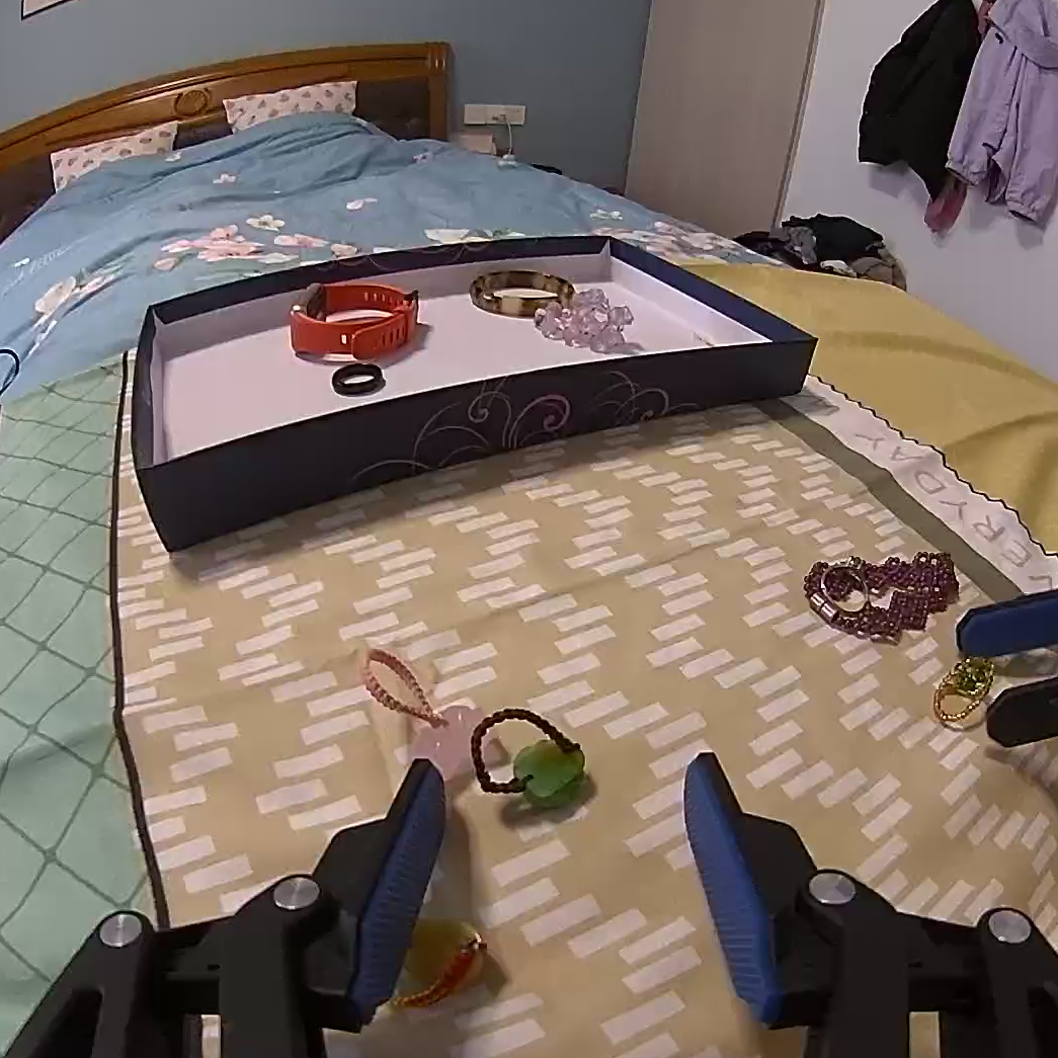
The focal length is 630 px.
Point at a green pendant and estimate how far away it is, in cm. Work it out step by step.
Location: (549, 771)
Endpoints: (515, 774), (584, 774)
Span in the image = 584 - 515 = 69 px
Real span ≈ 1.5 cm
Depth = focal length × real span / span in the image = 630 × 1.5 / 69 = 13.7 cm
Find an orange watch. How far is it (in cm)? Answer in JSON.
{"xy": [363, 337], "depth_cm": 25.4}
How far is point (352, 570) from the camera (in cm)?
17.6
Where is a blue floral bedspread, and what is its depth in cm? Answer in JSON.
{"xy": [408, 190], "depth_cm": 102.6}
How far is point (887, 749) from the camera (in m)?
0.150
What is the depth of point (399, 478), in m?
0.208
